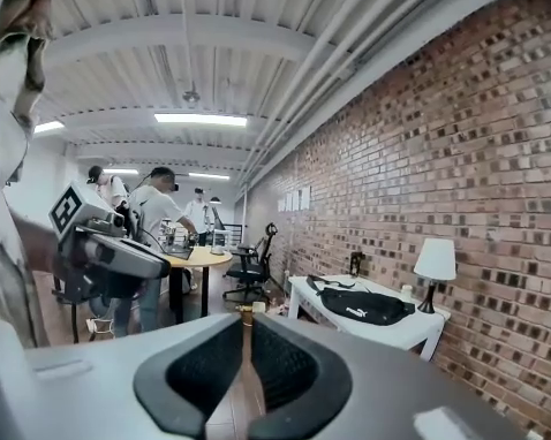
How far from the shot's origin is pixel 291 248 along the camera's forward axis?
8.623ft

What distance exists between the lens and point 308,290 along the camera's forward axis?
3.184 ft

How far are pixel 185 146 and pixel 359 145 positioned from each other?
407.9 centimetres

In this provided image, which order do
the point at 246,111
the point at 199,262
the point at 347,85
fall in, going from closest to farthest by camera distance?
1. the point at 199,262
2. the point at 347,85
3. the point at 246,111

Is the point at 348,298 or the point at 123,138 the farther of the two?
the point at 123,138

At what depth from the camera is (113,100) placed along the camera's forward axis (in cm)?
182.1

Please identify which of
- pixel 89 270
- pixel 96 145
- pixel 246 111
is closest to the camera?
pixel 89 270

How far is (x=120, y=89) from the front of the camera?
163.9cm

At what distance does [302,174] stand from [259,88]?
137.4 cm

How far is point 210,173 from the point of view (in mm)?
4688

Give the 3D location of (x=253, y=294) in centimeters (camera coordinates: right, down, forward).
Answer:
(-30.4, 107.0, 235.4)

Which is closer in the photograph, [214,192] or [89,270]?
[89,270]

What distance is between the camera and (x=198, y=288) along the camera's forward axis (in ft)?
7.927

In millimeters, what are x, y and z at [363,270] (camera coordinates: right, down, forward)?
(706, 386, 1304)

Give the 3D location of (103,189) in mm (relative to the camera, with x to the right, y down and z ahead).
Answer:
(-2242, -446, 1624)

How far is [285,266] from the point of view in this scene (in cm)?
273.1

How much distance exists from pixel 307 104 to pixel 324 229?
4.769 ft

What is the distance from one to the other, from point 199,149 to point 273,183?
2166 mm

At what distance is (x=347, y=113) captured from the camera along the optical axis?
158.0cm

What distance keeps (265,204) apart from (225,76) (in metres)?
2.778

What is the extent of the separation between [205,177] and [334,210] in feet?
13.638

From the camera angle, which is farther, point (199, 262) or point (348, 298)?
point (199, 262)

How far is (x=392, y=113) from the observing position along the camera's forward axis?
1096mm
